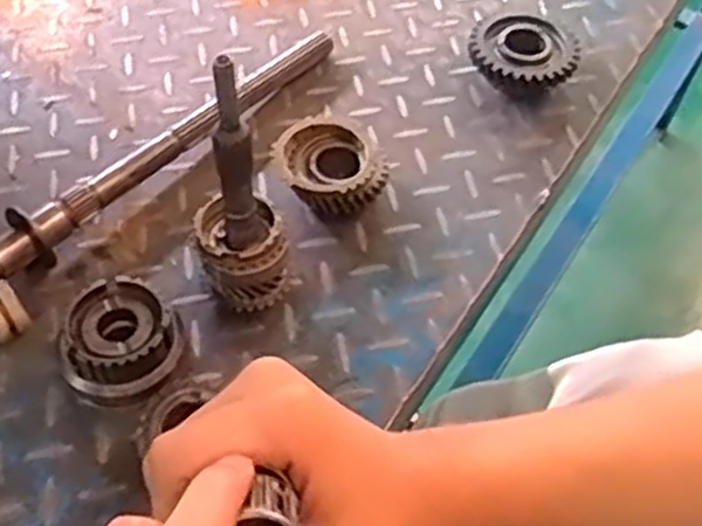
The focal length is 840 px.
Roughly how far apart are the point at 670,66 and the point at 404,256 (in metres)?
0.958

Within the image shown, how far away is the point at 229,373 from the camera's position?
486mm

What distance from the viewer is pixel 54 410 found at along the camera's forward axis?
1.511 feet

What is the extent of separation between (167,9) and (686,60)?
2.985ft

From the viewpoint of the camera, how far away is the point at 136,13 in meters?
0.663

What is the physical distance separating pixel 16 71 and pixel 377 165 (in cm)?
28.9

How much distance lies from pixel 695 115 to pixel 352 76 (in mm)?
1127

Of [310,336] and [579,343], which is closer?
[310,336]

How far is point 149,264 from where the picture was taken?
52.8 centimetres

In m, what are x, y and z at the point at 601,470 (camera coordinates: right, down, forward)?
(0.100, 0.082, 0.337)

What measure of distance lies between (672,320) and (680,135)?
0.362m

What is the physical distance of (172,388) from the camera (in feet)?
1.467

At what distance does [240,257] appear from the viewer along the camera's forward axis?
46.7 centimetres

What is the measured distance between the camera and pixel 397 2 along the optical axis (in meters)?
0.685

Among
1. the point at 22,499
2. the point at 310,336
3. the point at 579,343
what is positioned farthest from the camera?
the point at 579,343

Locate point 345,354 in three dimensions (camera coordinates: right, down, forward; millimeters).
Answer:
(-3, 54, 495)

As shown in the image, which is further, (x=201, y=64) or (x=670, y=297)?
(x=670, y=297)

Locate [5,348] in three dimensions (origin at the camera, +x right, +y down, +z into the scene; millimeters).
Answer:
(-201, 50, 483)

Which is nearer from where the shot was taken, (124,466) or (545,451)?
(545,451)

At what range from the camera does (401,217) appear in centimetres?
56.0

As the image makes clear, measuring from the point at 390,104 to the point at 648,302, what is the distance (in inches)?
35.74

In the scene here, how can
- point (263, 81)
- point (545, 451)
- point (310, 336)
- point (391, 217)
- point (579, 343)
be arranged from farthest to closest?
1. point (579, 343)
2. point (263, 81)
3. point (391, 217)
4. point (310, 336)
5. point (545, 451)

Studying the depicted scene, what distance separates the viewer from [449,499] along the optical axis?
1.054 ft
